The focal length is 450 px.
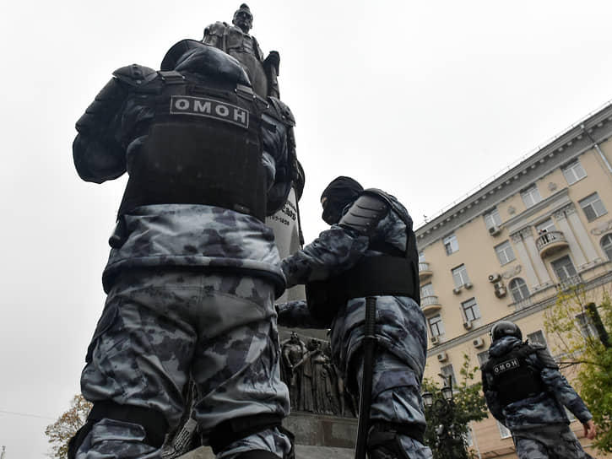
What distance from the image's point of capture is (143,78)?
214cm

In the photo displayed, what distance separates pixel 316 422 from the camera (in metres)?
3.99

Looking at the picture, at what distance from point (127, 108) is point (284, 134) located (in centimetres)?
81

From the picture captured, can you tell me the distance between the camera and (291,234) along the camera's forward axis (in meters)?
5.50

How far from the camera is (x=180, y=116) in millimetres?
2034

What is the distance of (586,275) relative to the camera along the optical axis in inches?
931

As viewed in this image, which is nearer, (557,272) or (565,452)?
(565,452)

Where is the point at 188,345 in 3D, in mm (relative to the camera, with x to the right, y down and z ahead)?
(-422, 417, 1610)

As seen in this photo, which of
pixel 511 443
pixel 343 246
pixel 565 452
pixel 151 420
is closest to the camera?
pixel 151 420

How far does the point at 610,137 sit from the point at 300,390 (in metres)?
27.6

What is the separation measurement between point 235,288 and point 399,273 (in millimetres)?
1354

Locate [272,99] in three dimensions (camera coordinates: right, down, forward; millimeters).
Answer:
(-189, -729, 2505)

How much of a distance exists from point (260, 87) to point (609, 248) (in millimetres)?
24015

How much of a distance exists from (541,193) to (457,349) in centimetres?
1088

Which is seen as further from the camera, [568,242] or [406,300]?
[568,242]

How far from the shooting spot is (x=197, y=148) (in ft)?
6.42

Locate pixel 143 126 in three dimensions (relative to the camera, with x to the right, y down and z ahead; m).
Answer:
(-0.75, -0.48, 2.07)

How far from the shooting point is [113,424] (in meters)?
1.38

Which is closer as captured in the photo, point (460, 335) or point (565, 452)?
point (565, 452)

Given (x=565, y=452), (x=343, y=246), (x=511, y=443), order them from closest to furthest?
(x=343, y=246) < (x=565, y=452) < (x=511, y=443)

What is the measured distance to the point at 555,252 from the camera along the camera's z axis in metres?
25.2

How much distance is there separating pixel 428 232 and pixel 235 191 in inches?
1291

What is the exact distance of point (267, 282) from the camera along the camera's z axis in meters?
1.81
